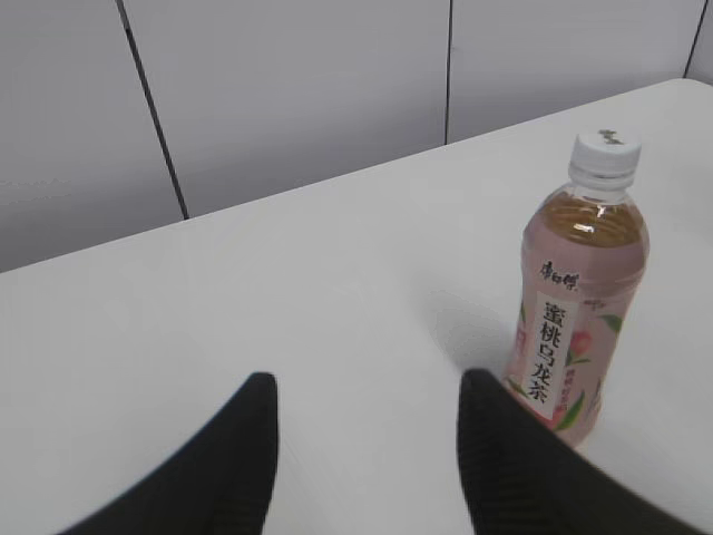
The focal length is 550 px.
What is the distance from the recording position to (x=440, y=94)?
78.9 centimetres

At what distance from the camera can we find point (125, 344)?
1.607 feet

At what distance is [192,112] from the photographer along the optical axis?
0.661 metres

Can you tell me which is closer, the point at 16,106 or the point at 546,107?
the point at 16,106

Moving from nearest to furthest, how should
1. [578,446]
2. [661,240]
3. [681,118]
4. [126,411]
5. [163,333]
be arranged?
[578,446]
[126,411]
[163,333]
[661,240]
[681,118]

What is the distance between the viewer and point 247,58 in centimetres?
65.3

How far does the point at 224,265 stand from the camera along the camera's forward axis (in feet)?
1.880

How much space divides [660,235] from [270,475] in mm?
558

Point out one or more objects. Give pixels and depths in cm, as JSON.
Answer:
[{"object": "bottle", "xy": [574, 323], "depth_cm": 30.0}]

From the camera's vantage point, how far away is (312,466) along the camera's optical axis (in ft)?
1.250

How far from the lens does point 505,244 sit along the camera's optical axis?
567mm

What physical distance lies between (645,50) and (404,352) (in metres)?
0.731

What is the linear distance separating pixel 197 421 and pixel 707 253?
1.605 ft

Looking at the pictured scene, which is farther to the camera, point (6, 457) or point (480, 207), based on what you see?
point (480, 207)

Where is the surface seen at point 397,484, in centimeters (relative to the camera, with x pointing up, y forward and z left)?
(-15.7, 36.6, -2.7)

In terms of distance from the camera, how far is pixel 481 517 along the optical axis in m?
0.103

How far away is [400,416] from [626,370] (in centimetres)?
18.0

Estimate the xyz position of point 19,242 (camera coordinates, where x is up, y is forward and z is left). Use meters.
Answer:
(0.007, 0.661, 0.403)
